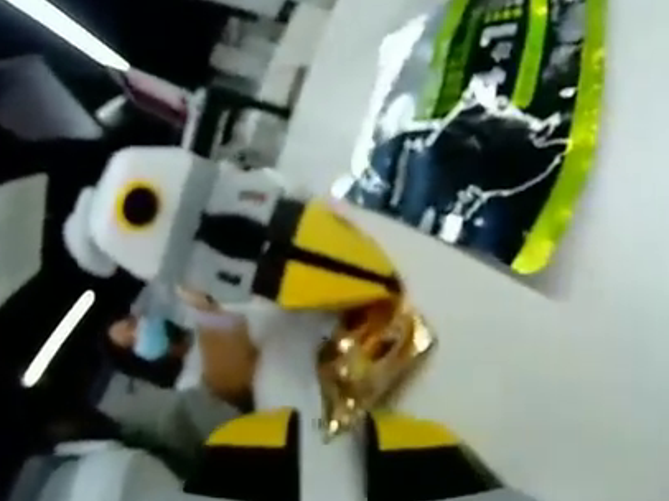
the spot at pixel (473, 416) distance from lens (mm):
82
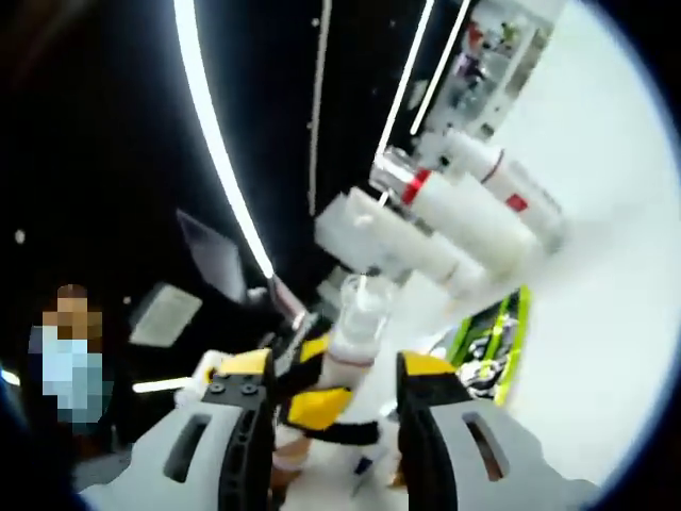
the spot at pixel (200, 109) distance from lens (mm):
1286
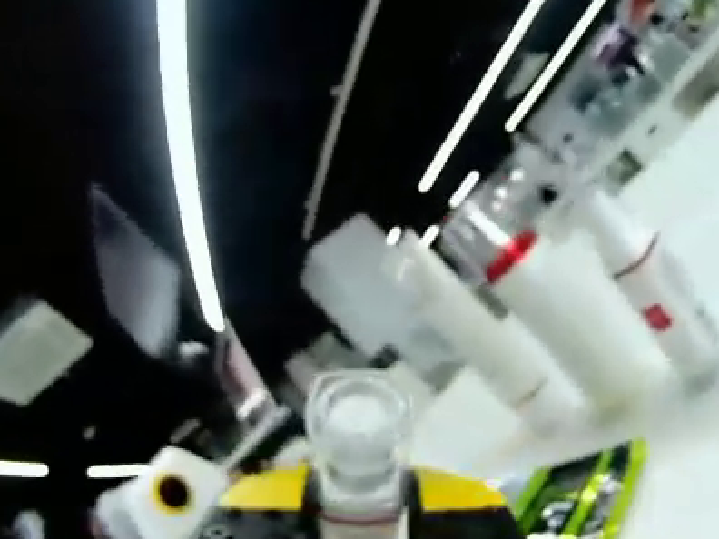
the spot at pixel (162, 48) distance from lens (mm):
1507
